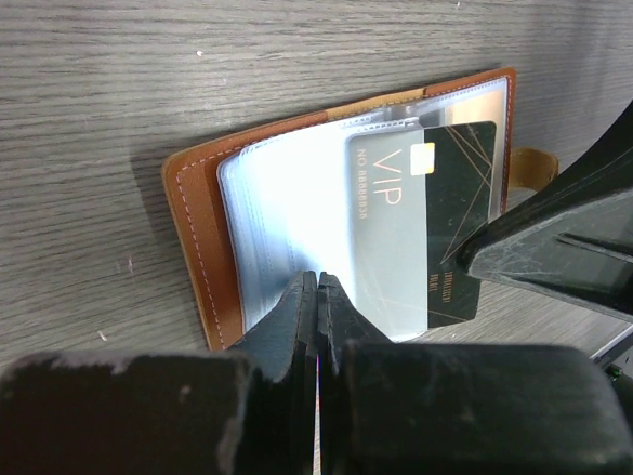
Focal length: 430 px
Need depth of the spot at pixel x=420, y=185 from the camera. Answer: 0.150 meters
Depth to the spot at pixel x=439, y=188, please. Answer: 0.152 meters
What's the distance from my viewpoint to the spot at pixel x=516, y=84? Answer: 0.196 meters
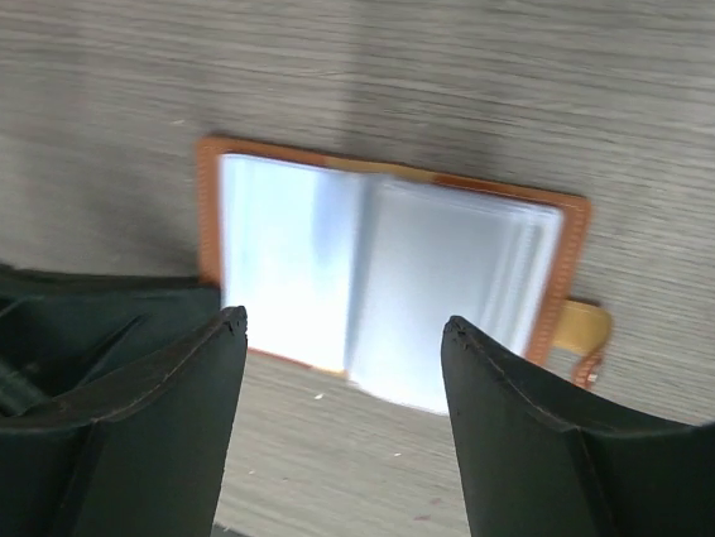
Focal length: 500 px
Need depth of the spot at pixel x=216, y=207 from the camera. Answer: 0.222 meters
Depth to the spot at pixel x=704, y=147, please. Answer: 0.163 meters
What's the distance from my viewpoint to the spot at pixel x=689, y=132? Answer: 0.163 meters
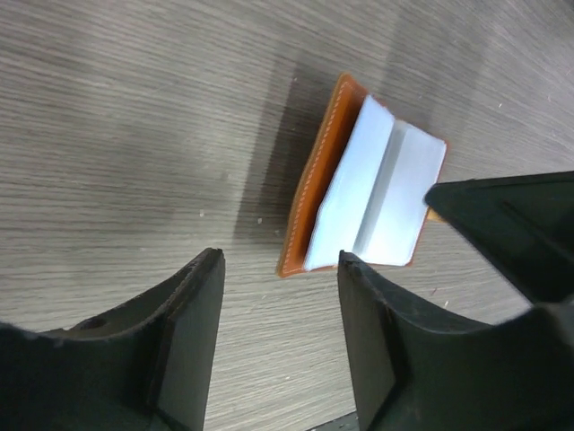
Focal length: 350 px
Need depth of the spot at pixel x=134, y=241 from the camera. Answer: 0.162 meters
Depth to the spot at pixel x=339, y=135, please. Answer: 0.183 meters
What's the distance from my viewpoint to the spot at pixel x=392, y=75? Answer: 0.224 meters
